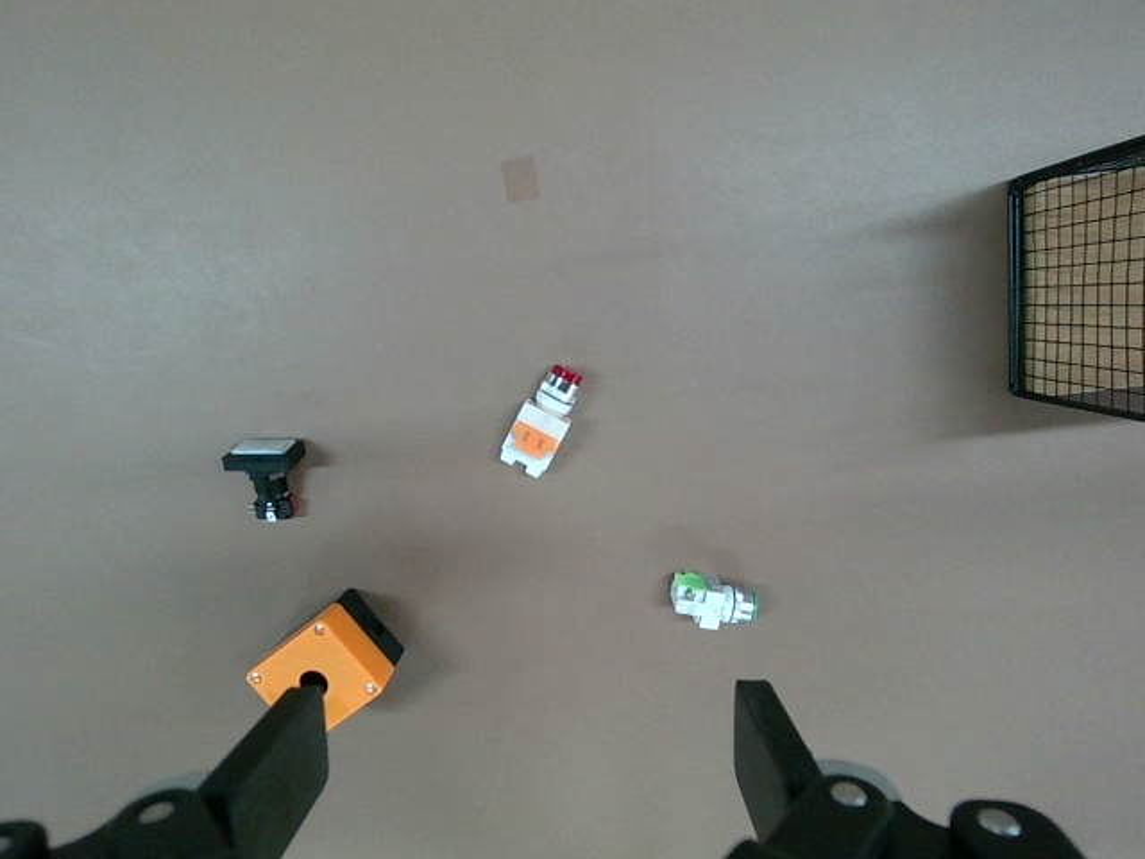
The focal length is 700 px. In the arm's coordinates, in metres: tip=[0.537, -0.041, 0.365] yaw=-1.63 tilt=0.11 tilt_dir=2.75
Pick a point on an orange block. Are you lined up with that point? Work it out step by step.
Orange block: pixel (344, 652)
Going straight down, the gripper lands at: (582, 424)
Gap right in the image ~ -0.174 m
Gap up in the image ~ -0.155 m
Image right, in the arm's axes = (cos(yaw), sin(yaw)) = (cos(-1.63), sin(-1.63)) = (-0.059, -0.998)
Image up, in the arm's axes = (-sin(yaw), cos(yaw)) = (0.998, -0.059)
Move = gap right * image right + gap up * image up = -0.174 * (-0.059, -0.998) + (-0.155) * (0.998, -0.059) = (-0.144, 0.183) m
New position = tip + move = (0.537, -0.041) + (-0.144, 0.183) = (0.393, 0.142) m
Length of the move = sqrt((-0.144)**2 + 0.183**2) = 0.233 m
Lined up (within 0.02 m)? 0.233 >= 0.02, so no
